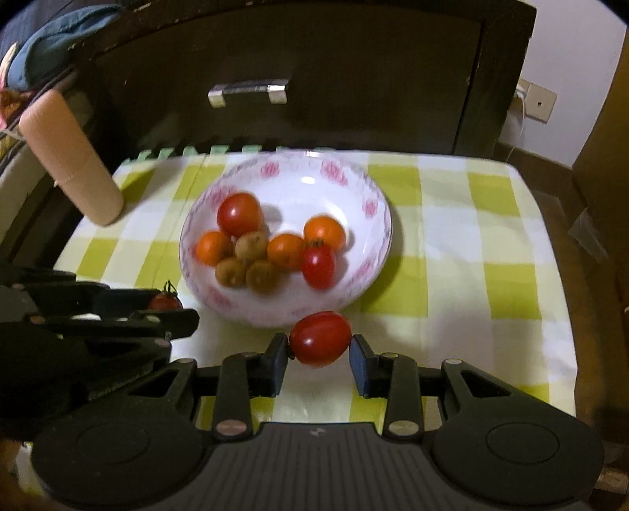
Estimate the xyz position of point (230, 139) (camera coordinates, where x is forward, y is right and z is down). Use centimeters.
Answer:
(33.4, -10.9, -17.0)

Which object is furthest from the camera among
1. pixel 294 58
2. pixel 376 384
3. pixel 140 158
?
pixel 140 158

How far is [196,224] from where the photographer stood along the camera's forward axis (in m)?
0.253

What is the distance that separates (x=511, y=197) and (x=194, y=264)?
32.4 centimetres

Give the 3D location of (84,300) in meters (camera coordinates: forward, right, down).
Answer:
(0.130, -0.134, 0.016)

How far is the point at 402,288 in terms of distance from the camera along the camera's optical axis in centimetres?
23.4

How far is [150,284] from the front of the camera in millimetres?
258

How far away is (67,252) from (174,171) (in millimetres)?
188

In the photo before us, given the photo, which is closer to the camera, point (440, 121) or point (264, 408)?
point (264, 408)

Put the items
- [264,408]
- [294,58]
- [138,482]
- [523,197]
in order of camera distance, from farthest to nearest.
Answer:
[523,197]
[294,58]
[264,408]
[138,482]

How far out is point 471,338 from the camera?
20.5cm

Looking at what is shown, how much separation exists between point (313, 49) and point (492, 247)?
0.829 ft

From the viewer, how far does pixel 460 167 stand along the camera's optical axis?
28.2cm

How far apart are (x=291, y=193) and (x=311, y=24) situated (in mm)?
172

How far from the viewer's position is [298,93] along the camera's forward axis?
0.876 ft

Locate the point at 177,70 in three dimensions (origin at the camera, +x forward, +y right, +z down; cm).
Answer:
(24.8, -15.9, -23.2)

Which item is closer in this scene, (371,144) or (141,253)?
(141,253)

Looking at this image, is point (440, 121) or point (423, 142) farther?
point (423, 142)

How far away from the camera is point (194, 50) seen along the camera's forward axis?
226 millimetres

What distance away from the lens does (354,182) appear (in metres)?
0.261

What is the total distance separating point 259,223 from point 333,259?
0.075 meters

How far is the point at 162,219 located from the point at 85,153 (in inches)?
4.95

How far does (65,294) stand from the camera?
0.390 feet
